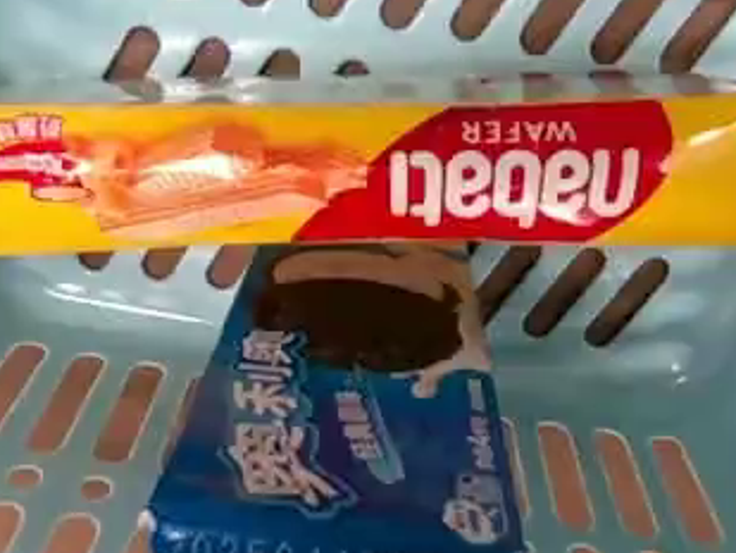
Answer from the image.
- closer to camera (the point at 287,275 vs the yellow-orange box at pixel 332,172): the yellow-orange box at pixel 332,172
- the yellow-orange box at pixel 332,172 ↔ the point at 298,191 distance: 0.3 in
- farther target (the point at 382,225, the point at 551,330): the point at 551,330
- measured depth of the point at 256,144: 7.8 in
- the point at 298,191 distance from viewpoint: 7.9 in
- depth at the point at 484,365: 7.9 in
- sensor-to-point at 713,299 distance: 12.2 in
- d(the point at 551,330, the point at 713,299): 2.2 in
